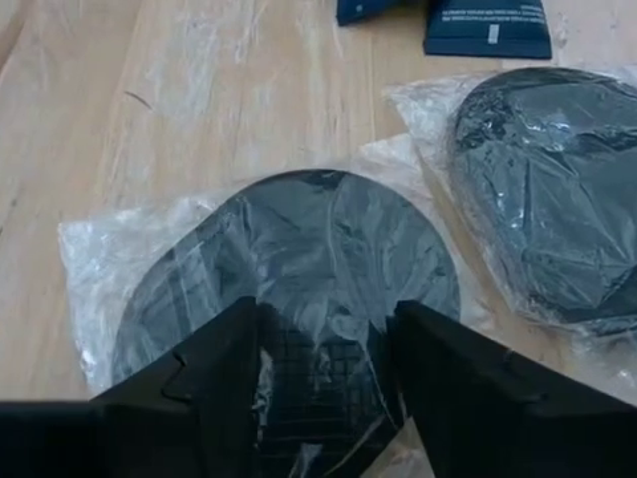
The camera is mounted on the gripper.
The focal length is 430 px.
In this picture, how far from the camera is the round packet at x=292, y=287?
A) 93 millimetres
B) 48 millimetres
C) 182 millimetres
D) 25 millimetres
A
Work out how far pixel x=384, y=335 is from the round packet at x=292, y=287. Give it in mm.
22 millimetres
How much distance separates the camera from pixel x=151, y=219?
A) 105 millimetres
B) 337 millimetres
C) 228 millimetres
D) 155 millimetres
A
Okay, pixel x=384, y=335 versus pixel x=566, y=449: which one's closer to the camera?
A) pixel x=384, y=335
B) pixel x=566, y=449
B
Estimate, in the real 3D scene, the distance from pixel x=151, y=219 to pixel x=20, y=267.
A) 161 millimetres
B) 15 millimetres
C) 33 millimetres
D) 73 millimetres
C
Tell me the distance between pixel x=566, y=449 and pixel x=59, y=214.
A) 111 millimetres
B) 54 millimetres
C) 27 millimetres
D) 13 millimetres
A
